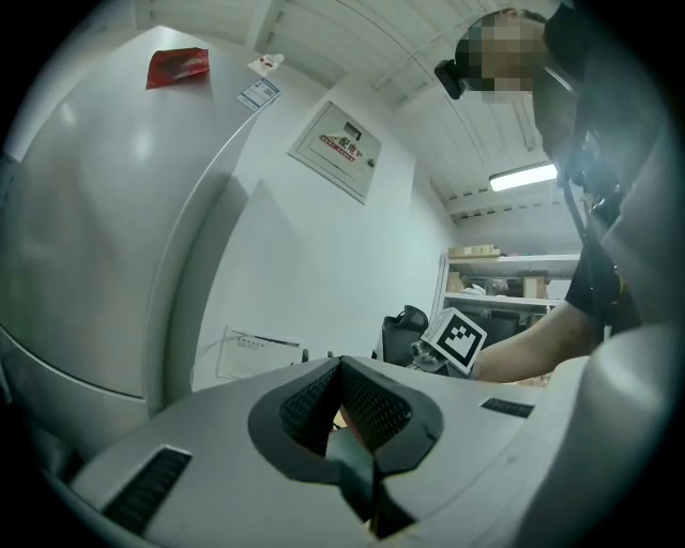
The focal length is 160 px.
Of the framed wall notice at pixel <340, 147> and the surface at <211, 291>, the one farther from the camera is the framed wall notice at pixel <340, 147>.
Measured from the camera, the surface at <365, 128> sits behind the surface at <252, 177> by 32.7 centimetres.
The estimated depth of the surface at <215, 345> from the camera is 48.7 centimetres.
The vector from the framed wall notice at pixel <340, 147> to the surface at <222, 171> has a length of 67.2 centimetres.
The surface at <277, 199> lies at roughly 61.7 centimetres from the camera.
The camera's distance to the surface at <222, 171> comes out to 37.9 centimetres.
